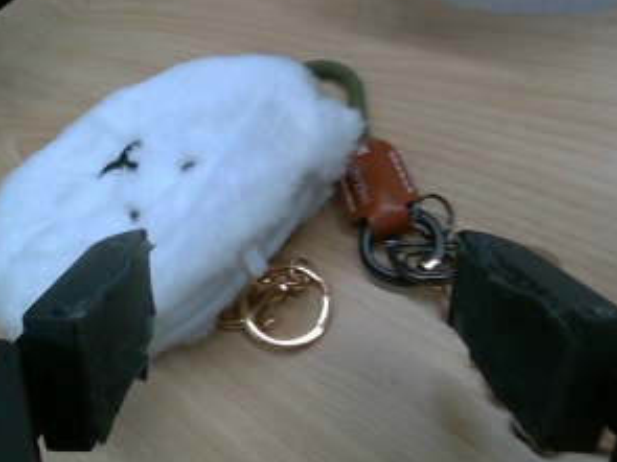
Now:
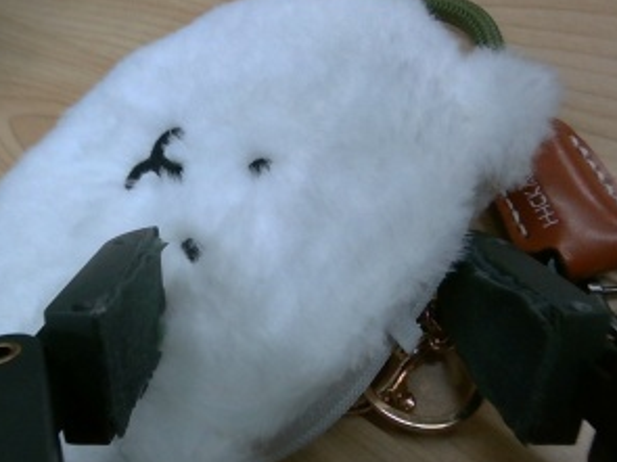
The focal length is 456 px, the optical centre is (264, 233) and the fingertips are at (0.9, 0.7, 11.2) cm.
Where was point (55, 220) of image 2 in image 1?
[45, 194]
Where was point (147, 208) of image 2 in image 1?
[110, 188]
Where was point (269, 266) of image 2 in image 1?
[178, 218]
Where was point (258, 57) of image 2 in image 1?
[196, 97]
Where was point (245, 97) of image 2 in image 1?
[184, 122]
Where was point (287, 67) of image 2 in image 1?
[213, 104]
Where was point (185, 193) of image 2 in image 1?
[136, 180]
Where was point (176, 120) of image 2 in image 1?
[138, 135]
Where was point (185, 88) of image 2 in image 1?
[146, 115]
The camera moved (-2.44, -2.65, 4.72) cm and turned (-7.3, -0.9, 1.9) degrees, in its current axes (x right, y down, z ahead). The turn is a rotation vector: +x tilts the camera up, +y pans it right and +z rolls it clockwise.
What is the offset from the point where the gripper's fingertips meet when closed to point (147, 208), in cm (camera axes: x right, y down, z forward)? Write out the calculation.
Match in image 1: (110, 188)
Lens distortion: small
Corrected for the turn = (110, 188) rotated by (7.3, 0.9, -1.9) degrees = (113, 134)
Shift in y = 134 - 208 = -74 px
Pixels from centre = 134 - 233 = -99 px
Depth = (focal length × move down - pixels from centre × move ahead) / shift = (456 × (-2.65) - (-99) × 4.72) / (-74) = (-1208.4 - (-467.28)) / (-74) = -741.12 / (-74) = 10.0 cm
Right of the camera = (x - centre x) × depth / focal length = (147 - 264) × 10.0 / 456 = -2.6 cm
Down from the camera = (y - centre y) × depth / focal length = (208 - 233) × 10.0 / 456 = -0.5 cm
From the fingertips = (right, down, depth) - fingertips = (-2.6, -0.5, 10.0) - (0.9, 0.7, 11.2) = (-3.5, -1.2, -1.2) cm
Between the fingers? maybe
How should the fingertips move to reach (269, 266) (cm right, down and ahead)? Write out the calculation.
Match in image 1: (178, 218)
Lens distortion: small
Corrected for the turn = (178, 218) rotated by (7.3, 0.9, -1.9) degrees = (183, 162)
Shift in y = 162 - 266 = -104 px
Pixels from centre = 162 - 233 = -71 px
Depth = (focal length × move down - pixels from centre × move ahead) / shift = (456 × (-2.65) - (-71) × 4.72) / (-104) = (-1208.4 - (-335.12)) / (-104) = -873.28 / (-104) = 8.4 cm
Right of the camera = (x - centre x) × depth / focal length = (269 - 264) × 8.4 / 456 = 0.1 cm
Down from the camera = (y - centre y) × depth / focal length = (266 - 233) × 8.4 / 456 = 0.6 cm
From the fingertips = (right, down, depth) - fingertips = (0.1, 0.6, 8.4) - (0.9, 0.7, 11.2) = (-0.8, -0.1, -2.8) cm
Between the fingers? maybe
